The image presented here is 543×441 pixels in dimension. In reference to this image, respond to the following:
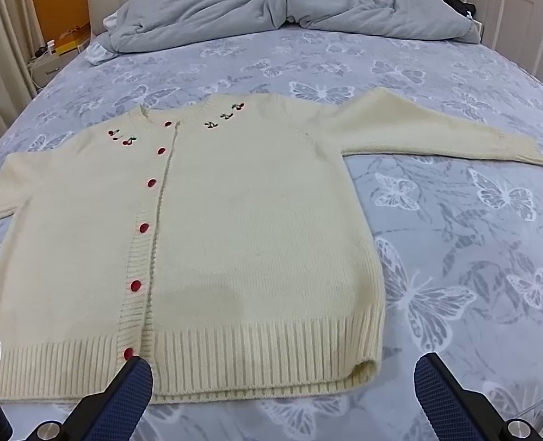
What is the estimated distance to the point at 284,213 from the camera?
0.39 metres

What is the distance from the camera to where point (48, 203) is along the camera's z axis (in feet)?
1.50

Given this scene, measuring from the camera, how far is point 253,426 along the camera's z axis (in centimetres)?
23.7

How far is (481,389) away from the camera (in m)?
0.23

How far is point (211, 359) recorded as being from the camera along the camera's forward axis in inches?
10.75

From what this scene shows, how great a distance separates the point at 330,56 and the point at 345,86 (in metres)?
0.22

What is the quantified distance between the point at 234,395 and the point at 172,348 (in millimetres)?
72

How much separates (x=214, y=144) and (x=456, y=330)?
0.42 m

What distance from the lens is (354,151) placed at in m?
0.48

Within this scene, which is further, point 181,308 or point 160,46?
point 160,46

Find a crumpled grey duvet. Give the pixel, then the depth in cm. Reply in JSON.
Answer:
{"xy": [282, 6], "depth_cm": 99.1}

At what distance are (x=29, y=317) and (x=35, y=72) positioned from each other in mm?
1968

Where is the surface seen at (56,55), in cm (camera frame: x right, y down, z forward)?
(-125.1, -102.0, 152.2)

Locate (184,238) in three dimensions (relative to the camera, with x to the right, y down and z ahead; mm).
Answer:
(-98, 19, 373)

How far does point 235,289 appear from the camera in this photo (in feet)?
1.06

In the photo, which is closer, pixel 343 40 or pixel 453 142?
pixel 453 142

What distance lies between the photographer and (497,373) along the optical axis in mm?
242

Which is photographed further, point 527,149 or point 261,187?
point 527,149
